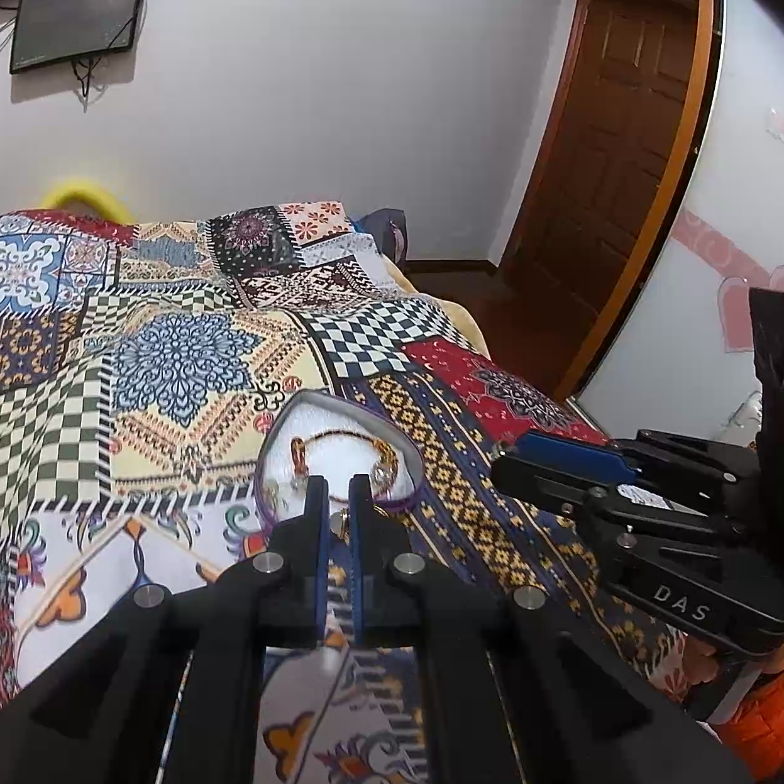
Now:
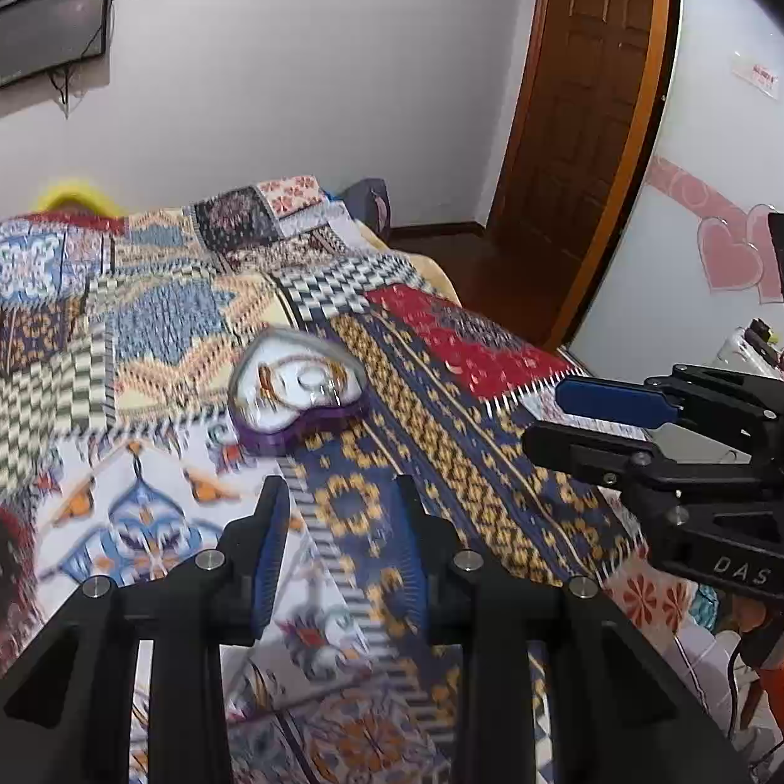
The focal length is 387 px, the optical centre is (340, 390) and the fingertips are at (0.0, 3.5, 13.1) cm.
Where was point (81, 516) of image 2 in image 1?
[70, 619]
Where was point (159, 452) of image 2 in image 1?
[164, 536]
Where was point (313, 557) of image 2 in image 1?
[355, 678]
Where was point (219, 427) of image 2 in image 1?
[238, 511]
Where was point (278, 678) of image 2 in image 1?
out of view
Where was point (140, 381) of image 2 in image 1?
[142, 440]
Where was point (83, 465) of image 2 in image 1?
[71, 547]
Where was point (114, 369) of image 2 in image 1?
[111, 421]
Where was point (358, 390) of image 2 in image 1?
[409, 480]
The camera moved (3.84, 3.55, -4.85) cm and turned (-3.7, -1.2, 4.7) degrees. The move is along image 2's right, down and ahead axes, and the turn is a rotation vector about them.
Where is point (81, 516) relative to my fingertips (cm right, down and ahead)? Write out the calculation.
Same point in image 1: (70, 619)
Lens distortion: too large to triangulate
Estimated depth ≈ 18.4 cm
Right of the camera ≈ -15.5 cm
Down from the camera ≈ 7.5 cm
From the fingertips = (right, down, depth) − fingertips = (-15.5, 7.5, 18.4) − (0.0, 3.5, 13.1) = (-15.5, 4.0, 5.3) cm
Between the fingers? no
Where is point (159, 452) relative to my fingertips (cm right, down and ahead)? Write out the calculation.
Same point in image 1: (164, 536)
Lens distortion: too large to triangulate
Estimated depth ≈ 25.0 cm
Right of the camera ≈ -12.8 cm
Down from the camera ≈ 4.4 cm
From the fingertips = (right, down, depth) − fingertips = (-12.8, 4.4, 25.0) − (0.0, 3.5, 13.1) = (-12.8, 0.9, 11.9) cm
Between the fingers? no
